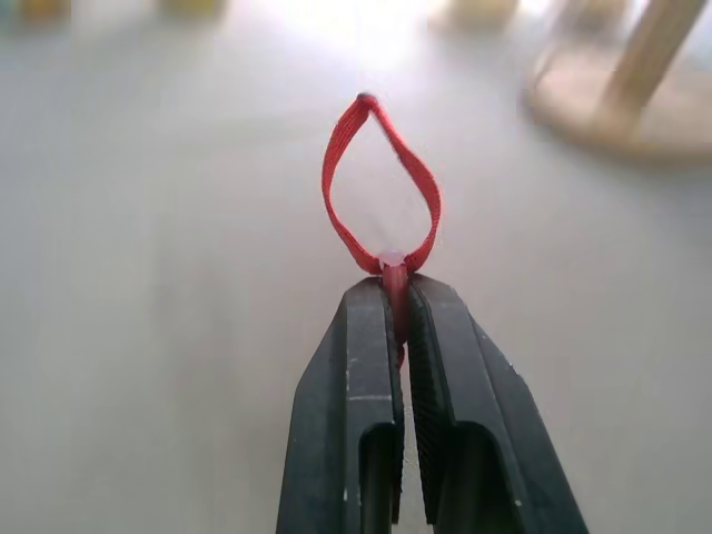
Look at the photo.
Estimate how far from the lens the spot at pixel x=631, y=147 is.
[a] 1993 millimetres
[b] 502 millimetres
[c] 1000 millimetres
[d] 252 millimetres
d

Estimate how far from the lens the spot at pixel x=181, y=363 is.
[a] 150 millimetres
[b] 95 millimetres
a

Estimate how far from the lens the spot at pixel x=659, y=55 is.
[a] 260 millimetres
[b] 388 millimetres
a

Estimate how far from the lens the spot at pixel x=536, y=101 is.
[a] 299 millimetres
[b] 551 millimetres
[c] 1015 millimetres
a

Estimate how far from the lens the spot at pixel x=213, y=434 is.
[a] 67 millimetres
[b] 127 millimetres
b

